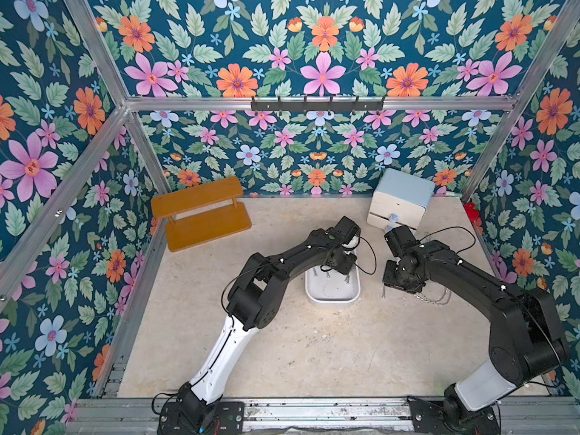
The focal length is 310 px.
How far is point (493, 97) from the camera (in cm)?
94.5
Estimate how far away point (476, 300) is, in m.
0.54
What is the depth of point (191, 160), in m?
1.14
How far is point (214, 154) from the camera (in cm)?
111.3
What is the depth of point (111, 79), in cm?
87.7
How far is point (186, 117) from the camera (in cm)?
100.1
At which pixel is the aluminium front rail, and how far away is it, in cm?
(550, 429), 74.9 cm
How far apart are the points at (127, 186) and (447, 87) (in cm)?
104.4
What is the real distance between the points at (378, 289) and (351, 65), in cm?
66.6
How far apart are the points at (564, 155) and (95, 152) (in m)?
1.21
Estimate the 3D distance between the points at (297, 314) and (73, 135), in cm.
75.4
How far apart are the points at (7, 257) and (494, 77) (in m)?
1.26
